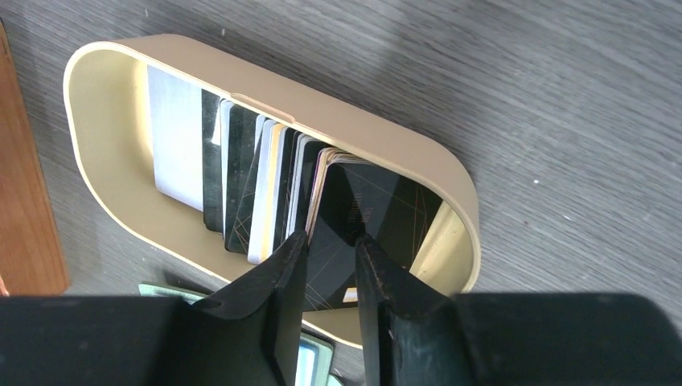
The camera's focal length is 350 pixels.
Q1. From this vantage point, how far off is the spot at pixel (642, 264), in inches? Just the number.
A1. 5.7

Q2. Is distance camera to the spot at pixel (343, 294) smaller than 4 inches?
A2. no

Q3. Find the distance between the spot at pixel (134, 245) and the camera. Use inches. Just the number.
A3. 10.7

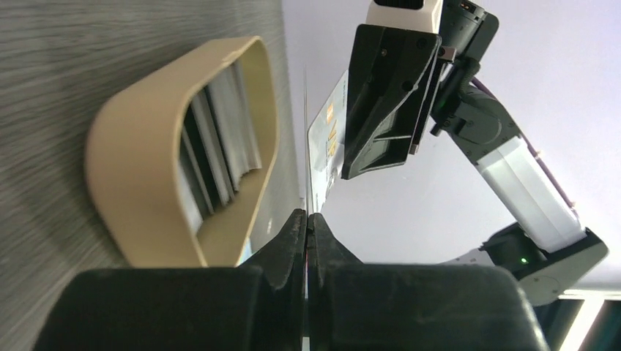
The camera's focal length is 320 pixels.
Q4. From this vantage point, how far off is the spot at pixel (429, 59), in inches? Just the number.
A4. 8.7

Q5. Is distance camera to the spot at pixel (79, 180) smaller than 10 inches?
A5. yes

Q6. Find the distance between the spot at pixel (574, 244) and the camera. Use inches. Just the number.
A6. 15.2

